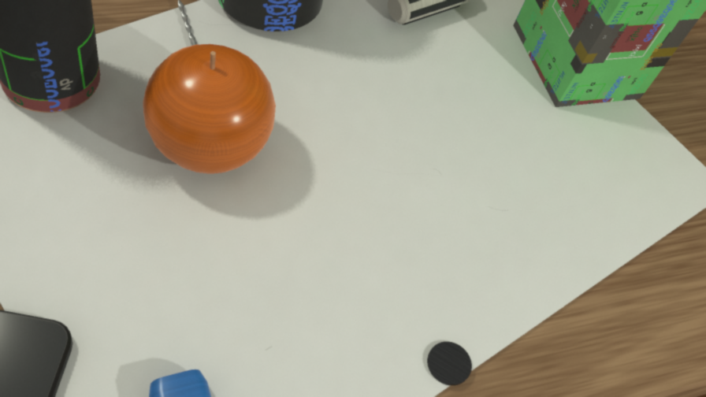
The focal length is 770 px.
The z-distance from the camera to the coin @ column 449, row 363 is 0.38 m.
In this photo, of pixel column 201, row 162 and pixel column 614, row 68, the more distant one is pixel column 614, row 68.
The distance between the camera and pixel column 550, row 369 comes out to 0.40 m.
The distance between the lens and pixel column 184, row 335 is 0.37 m.
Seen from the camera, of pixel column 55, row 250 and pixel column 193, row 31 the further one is pixel column 193, row 31.
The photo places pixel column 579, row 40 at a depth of 0.47 m.
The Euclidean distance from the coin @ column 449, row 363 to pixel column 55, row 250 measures 0.20 m.
